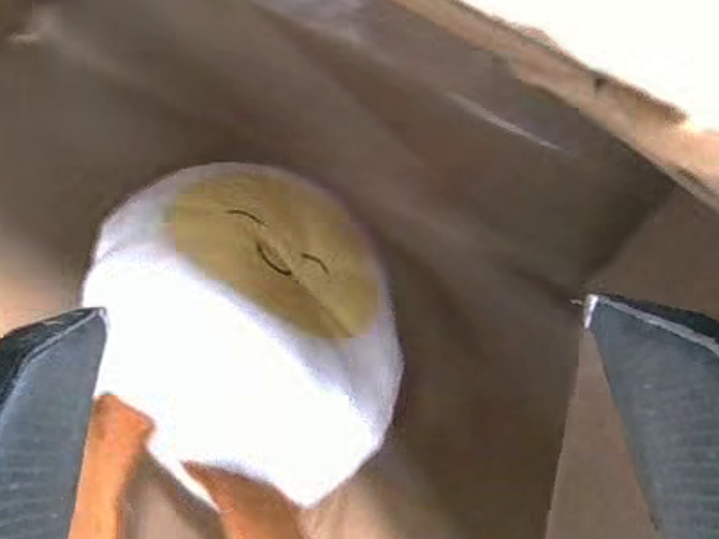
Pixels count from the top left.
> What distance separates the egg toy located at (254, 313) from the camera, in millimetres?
Roughly 141 millimetres from the viewpoint.
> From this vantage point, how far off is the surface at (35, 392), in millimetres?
I'd say 76 millimetres.
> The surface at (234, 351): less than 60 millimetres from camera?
Nope.
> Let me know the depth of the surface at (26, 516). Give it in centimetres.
Looks like 7.3 centimetres.
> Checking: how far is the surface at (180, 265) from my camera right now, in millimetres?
The depth is 139 millimetres.
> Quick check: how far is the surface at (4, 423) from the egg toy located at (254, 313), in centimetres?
Estimated: 7.5 centimetres.
